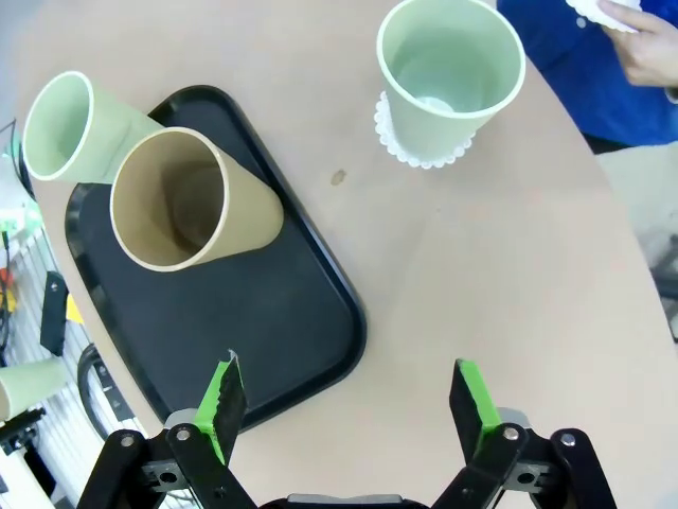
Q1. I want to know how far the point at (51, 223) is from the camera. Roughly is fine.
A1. 40cm or so.

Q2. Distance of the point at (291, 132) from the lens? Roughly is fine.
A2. 36cm from the camera.

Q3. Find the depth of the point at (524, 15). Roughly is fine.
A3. I'd estimate 40cm.

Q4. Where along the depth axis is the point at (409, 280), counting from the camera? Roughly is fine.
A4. About 35cm from the camera.

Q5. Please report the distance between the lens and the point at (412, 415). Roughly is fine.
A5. Somewhere near 36cm.

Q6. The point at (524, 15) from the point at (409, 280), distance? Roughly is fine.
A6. I'd say 40cm.

